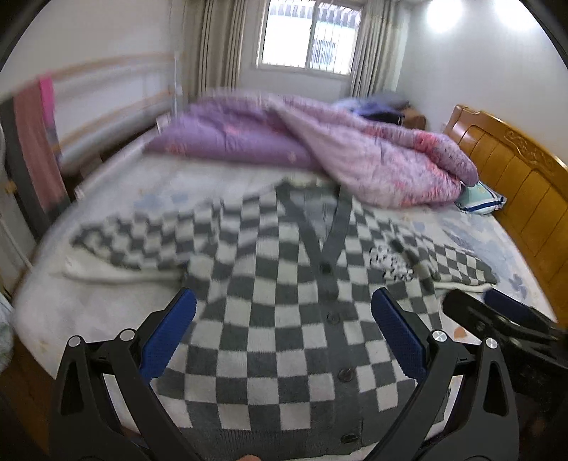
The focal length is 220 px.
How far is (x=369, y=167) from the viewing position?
2.521 ft

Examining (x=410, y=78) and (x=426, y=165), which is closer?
(x=426, y=165)

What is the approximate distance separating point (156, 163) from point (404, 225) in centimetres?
96.5

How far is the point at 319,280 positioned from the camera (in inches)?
15.41

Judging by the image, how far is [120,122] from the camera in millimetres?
1522

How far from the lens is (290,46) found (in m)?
2.31

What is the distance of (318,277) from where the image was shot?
39.5 centimetres

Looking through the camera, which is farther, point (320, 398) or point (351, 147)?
point (351, 147)

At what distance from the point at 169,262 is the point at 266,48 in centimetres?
326.3

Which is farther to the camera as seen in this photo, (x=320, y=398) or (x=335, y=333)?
(x=335, y=333)

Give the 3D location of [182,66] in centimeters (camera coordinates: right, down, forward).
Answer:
(-141.3, -229.1, 220.7)

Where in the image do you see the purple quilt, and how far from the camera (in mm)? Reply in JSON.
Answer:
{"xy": [319, 149], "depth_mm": 786}

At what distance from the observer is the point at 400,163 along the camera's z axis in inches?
30.25

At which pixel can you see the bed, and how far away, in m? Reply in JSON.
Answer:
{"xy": [106, 312], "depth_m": 0.326}

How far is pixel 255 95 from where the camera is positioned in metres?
1.15

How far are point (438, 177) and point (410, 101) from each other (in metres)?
2.19

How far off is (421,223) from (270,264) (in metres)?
0.63

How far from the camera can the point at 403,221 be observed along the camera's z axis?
0.69m

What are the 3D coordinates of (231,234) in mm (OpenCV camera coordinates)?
(-105, 12, 446)
